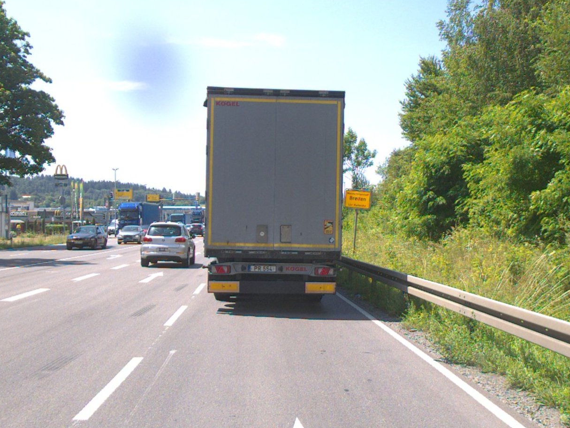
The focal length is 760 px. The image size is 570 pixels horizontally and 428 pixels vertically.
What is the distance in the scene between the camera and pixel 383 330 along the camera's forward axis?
11857 millimetres

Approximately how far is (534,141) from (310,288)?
8536mm

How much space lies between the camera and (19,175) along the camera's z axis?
6012 cm

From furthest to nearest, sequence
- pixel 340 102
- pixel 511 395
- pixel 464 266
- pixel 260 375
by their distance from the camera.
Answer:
pixel 464 266, pixel 340 102, pixel 260 375, pixel 511 395

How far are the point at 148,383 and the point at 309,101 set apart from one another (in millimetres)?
7502

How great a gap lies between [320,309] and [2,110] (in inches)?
1940

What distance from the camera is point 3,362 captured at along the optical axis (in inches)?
337

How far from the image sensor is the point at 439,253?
2364 centimetres

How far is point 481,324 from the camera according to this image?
29.4ft

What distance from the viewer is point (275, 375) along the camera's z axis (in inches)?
316

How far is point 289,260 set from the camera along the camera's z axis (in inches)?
683

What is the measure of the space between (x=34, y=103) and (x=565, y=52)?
40.4m

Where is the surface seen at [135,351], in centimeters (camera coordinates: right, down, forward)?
(-186, 163, 943)

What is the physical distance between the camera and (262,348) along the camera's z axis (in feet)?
32.4

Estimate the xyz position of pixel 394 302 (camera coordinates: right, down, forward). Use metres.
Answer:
(2.11, 1.63, 14.60)

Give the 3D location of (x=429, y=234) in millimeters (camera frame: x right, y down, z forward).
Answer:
(5393, 729, 28099)

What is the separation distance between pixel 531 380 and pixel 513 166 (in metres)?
13.3

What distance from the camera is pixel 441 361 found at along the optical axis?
30.0ft

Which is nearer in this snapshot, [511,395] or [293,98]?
[511,395]

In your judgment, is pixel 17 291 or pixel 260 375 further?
pixel 17 291

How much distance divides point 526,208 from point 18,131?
41.7 metres

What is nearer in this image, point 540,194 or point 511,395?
point 511,395

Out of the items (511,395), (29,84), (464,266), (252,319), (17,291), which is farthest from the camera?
(29,84)
